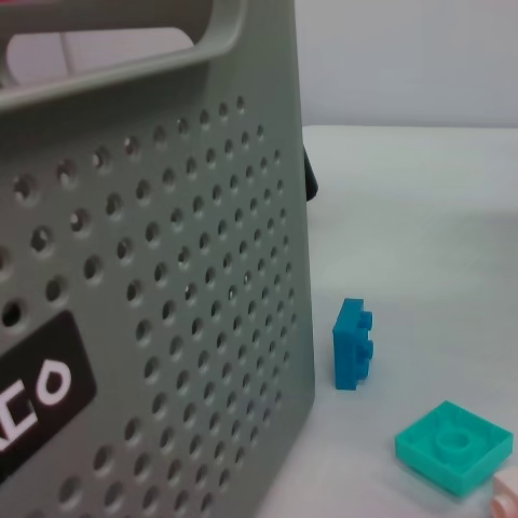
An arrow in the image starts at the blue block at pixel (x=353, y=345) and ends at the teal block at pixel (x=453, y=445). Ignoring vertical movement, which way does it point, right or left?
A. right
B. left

A

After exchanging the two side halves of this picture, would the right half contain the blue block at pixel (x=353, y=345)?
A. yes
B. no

B

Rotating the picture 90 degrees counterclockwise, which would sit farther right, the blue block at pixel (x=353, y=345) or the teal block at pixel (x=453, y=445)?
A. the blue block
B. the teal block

B

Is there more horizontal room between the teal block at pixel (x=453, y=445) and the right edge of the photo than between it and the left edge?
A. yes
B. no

B

